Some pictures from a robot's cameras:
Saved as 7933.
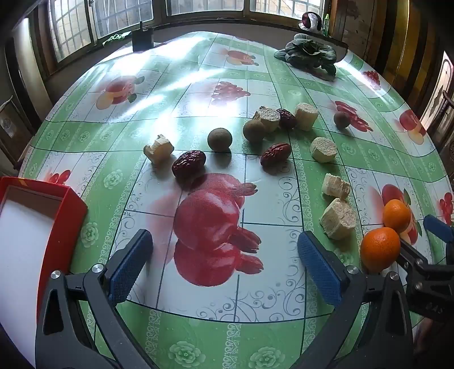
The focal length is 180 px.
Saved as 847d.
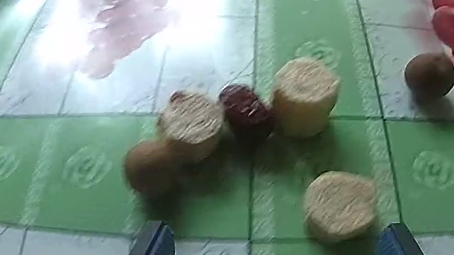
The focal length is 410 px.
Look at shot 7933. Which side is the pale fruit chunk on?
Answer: right
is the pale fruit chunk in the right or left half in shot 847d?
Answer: right
